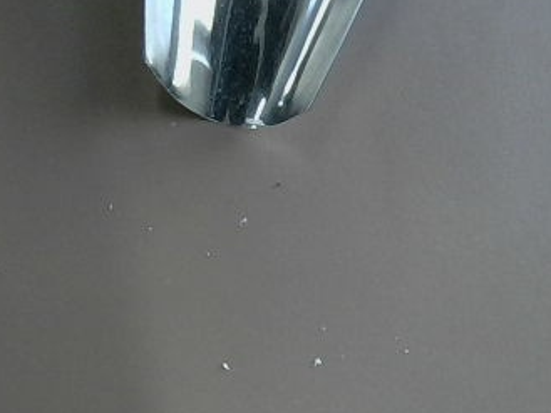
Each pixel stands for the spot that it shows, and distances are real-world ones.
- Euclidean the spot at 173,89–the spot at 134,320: 9.8 centimetres
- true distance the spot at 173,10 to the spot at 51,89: 6.4 centimetres
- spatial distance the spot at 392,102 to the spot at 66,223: 14.7 centimetres
